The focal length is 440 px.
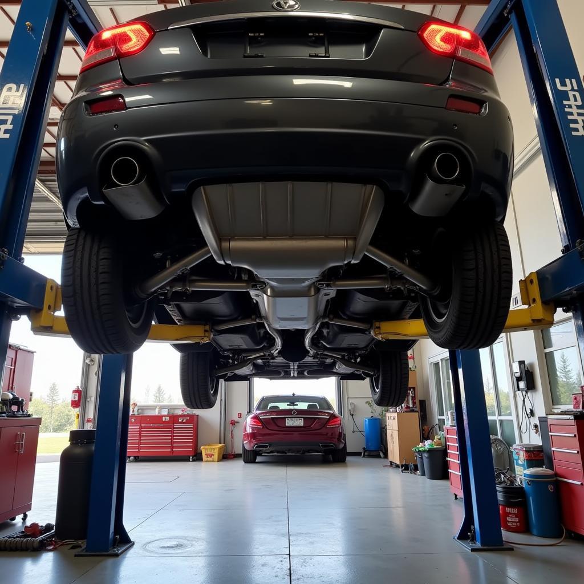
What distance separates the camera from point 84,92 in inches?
45.6

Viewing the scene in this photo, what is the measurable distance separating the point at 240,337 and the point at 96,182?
1.80m

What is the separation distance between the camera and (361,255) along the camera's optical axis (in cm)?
130

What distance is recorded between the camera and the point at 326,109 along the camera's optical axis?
106cm

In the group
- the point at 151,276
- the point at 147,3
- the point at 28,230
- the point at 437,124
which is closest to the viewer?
the point at 437,124

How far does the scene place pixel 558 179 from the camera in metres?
1.65

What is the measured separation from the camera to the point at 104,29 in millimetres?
1276

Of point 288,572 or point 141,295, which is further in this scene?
point 288,572

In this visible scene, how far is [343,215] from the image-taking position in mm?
1209

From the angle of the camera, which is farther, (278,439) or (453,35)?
(278,439)

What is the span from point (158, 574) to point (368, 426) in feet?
24.5

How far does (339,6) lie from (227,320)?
1.72 m

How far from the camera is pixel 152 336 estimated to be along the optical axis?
2242 mm

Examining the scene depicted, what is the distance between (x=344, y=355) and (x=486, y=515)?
1474 millimetres

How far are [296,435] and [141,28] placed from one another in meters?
5.83

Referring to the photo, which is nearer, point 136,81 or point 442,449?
point 136,81

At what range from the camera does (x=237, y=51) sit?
1.16 metres

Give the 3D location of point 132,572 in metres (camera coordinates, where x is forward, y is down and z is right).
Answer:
(2.55, 1.64, -0.93)

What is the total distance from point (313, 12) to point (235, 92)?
1.09ft

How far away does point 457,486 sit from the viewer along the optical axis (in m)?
4.84

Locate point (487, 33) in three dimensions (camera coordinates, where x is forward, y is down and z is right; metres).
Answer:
(2.09, -1.24, 0.94)

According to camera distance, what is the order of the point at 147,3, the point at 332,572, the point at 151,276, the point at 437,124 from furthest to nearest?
the point at 147,3, the point at 332,572, the point at 151,276, the point at 437,124

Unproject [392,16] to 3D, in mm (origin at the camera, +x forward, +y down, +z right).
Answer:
(1198, -757, 275)
